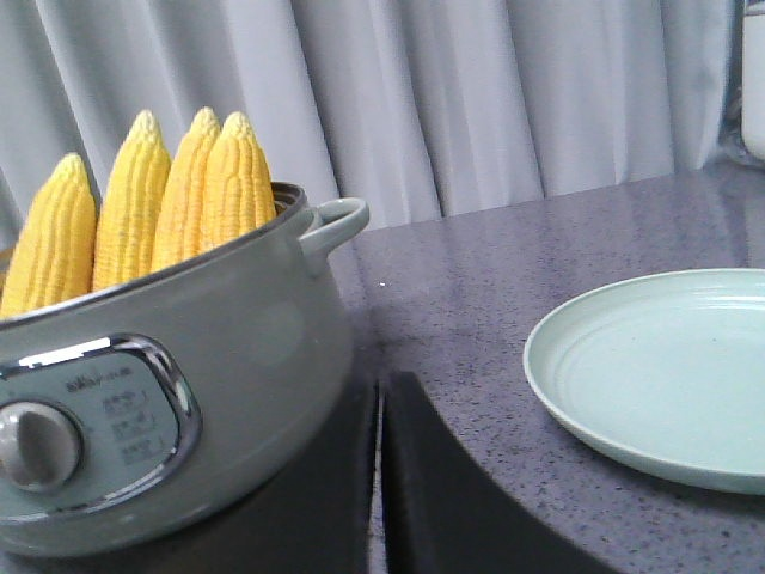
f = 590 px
Question: Which 3D move takes the white plate at (647, 365) to the corn at (51, 262), stated as camera left/right, up/down and forward/back distances?
Answer: left 360 millimeters; up 59 millimeters; forward 43 millimeters

Question: Which horizontal direction in the frame leads the pot at (160, 394) to the white plate at (647, 365)?
Answer: right

Question: With the pot at (160, 394) as the destination, does the corn travel closer to the camera or farther from the camera?
Answer: closer

Question: Compared with the corn, is the pot at (160, 394) down or up in the picture?
Answer: down

